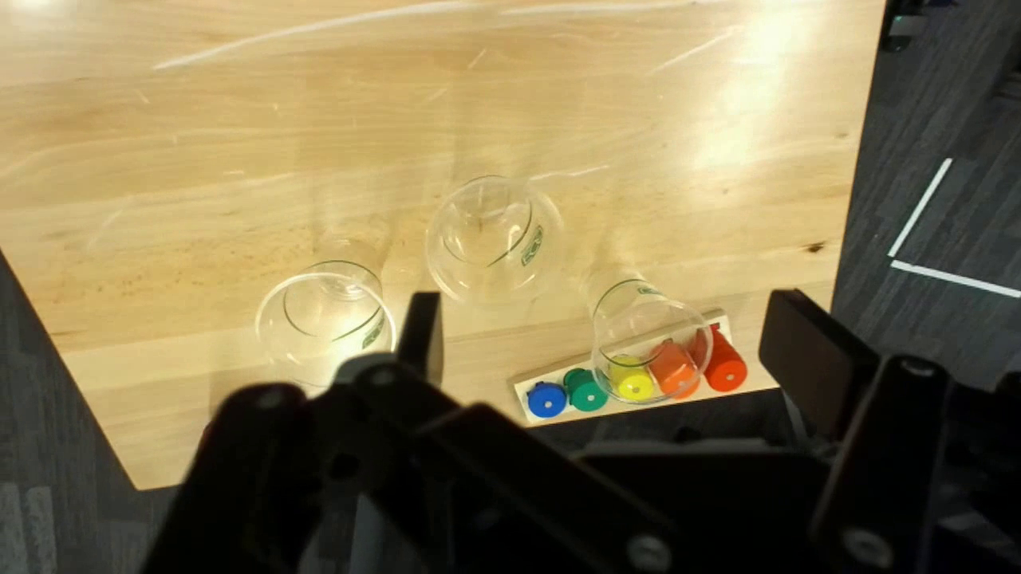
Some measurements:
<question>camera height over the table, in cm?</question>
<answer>46.0 centimetres</answer>
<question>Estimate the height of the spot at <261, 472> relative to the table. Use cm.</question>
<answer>39.2 centimetres</answer>
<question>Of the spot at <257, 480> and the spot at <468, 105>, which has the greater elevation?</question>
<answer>the spot at <257, 480></answer>
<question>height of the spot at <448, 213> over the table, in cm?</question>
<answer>0.0 centimetres</answer>
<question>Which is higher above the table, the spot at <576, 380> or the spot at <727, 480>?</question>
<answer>the spot at <727, 480></answer>
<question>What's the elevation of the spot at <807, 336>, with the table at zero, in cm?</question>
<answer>34.9 centimetres</answer>
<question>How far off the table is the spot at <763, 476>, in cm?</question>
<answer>39.9 centimetres</answer>
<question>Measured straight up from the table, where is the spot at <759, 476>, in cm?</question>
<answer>39.9 centimetres</answer>
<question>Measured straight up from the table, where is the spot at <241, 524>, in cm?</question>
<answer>40.2 centimetres</answer>
